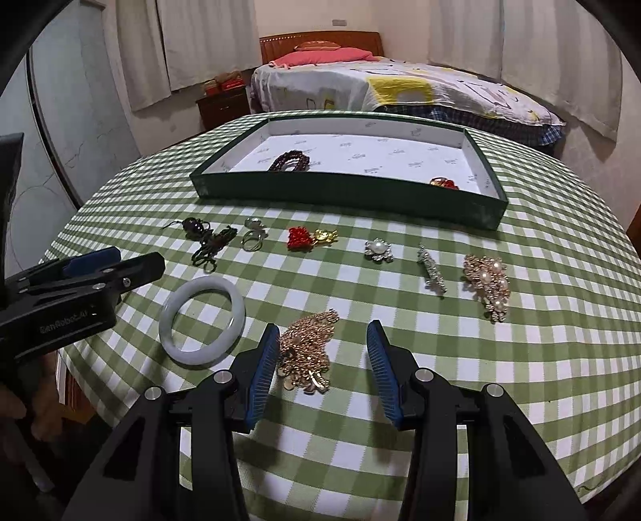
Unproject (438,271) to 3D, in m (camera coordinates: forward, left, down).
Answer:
(0.162, -0.081, 0.002)

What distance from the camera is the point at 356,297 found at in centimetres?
16.2

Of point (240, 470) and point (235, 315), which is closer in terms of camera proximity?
point (240, 470)

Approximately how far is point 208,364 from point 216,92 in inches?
94.98

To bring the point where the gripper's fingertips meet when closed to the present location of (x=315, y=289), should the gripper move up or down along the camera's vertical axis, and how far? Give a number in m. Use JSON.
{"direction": "up", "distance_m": 0.022}

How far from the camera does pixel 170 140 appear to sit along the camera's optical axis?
1.969m

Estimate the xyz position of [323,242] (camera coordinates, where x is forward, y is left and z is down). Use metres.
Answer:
(0.196, 0.000, -0.021)

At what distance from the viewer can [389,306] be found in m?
0.155

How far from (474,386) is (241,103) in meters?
2.402

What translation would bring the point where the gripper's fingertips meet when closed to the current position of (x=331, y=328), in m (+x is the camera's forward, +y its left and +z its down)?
(0.018, -0.003, 0.000)

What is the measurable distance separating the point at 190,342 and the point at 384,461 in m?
0.143

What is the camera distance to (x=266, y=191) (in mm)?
235

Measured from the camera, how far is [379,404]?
115 millimetres

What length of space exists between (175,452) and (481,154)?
0.356m

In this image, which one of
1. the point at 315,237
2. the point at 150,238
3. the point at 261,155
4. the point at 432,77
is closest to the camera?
the point at 315,237

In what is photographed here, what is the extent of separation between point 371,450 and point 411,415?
0.060 metres

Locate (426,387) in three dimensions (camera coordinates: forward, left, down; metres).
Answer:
(0.070, -0.034, 0.039)

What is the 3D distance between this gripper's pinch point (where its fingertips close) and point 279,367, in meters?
0.034

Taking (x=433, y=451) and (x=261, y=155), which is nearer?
(x=433, y=451)

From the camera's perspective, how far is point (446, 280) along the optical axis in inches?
6.39

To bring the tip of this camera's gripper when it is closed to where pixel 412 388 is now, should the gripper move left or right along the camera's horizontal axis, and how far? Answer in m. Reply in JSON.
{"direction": "right", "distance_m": 0.029}

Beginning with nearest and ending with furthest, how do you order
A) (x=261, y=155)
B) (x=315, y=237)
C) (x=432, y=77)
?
1. (x=315, y=237)
2. (x=261, y=155)
3. (x=432, y=77)

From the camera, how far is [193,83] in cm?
156.3

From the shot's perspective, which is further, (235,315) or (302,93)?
(302,93)

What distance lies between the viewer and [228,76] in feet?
5.248

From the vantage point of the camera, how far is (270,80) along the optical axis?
1332mm
